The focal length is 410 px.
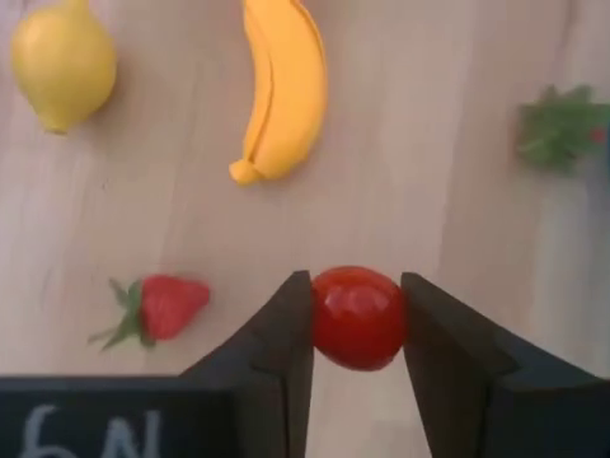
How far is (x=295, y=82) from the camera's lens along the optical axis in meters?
0.186

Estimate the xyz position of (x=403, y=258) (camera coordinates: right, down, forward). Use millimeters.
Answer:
(51, 15, 212)

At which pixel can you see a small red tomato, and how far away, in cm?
(357, 317), 9.4 cm

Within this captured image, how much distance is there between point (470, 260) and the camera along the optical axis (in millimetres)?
212

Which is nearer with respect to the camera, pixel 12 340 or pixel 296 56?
pixel 296 56

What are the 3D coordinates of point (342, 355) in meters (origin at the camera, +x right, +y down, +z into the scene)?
(0.009, 0.030, 0.097)

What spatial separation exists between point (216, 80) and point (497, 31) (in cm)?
14.9

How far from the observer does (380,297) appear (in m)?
0.096

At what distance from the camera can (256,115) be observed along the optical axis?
7.73 inches

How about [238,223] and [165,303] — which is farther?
[238,223]

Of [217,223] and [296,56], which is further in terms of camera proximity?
[217,223]

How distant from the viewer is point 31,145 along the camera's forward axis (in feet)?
0.718

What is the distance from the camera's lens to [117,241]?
0.216m

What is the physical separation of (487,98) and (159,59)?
0.173 m

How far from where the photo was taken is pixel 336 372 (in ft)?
0.694

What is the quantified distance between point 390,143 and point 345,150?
0.079 ft

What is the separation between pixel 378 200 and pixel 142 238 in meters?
0.124

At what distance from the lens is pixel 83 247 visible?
217 millimetres
